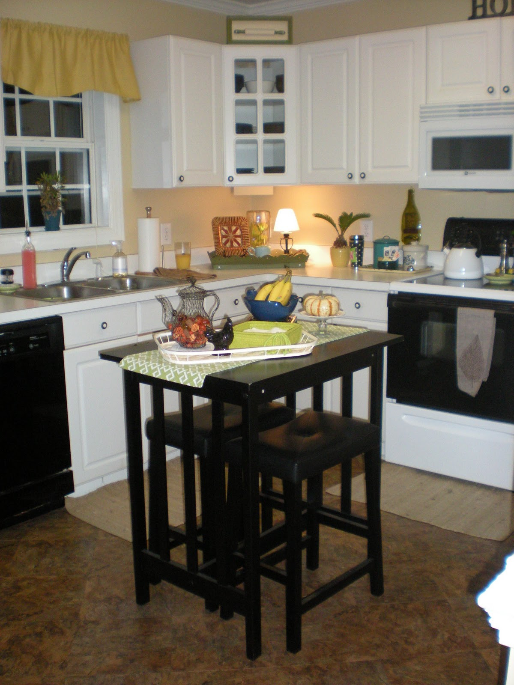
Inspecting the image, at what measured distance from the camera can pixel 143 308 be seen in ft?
10.8

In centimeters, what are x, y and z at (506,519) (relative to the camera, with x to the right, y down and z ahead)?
(101, 72, 296)

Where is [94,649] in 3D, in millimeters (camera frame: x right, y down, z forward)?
(-485, 913, 2158)

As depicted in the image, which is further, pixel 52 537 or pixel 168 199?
pixel 168 199

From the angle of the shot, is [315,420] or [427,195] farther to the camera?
[427,195]

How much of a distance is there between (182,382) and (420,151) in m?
2.17

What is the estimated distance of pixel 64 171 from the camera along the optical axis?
3748 millimetres

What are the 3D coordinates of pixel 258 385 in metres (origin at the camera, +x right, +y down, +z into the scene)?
(0.00, 0.11, 1.86)

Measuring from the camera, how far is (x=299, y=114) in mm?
3973

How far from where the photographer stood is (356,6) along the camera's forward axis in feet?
13.3

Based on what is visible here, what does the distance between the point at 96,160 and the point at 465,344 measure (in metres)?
2.13

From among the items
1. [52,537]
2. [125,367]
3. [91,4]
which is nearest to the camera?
[125,367]

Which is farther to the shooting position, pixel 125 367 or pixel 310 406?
pixel 310 406

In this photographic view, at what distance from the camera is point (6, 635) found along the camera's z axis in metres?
2.22

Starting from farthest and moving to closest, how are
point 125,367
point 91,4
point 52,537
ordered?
point 91,4
point 52,537
point 125,367

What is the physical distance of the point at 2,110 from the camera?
3.15m

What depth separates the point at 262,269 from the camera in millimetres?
4027

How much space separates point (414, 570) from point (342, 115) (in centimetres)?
236

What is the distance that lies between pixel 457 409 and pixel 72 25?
2598 millimetres

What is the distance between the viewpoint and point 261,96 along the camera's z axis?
3.94m

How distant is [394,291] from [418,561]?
4.24ft

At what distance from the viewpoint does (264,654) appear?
6.95 ft

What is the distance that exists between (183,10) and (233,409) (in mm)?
2756
